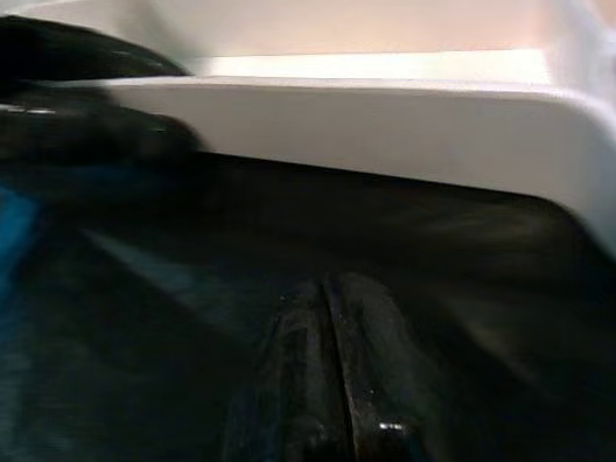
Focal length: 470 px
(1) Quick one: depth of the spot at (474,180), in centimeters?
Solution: 10.7 centimeters.
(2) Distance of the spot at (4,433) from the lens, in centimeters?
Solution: 16.1 centimeters.
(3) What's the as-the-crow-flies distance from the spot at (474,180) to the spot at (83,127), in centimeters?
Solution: 10.9 centimeters.
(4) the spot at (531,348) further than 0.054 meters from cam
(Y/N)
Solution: Y.
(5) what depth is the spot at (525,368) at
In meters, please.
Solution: 0.092 meters.
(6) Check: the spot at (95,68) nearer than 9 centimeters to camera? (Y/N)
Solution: N.
